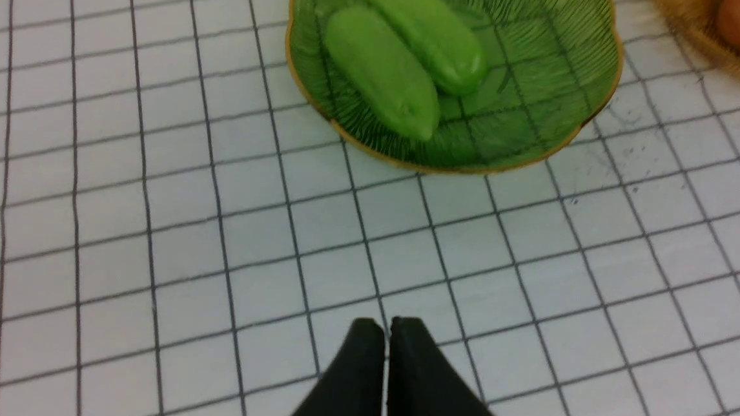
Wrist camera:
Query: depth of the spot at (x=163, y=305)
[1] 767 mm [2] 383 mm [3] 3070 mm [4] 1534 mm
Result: [2] 383 mm
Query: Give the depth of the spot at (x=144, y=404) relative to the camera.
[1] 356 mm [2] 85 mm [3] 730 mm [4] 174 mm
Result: [1] 356 mm
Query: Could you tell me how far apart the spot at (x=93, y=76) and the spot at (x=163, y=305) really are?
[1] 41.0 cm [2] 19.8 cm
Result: [2] 19.8 cm
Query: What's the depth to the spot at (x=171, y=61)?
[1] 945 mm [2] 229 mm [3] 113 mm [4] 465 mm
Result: [4] 465 mm
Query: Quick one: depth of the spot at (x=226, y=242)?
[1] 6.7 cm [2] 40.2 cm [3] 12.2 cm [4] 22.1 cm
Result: [2] 40.2 cm
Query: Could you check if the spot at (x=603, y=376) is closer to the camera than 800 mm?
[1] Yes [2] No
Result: [1] Yes
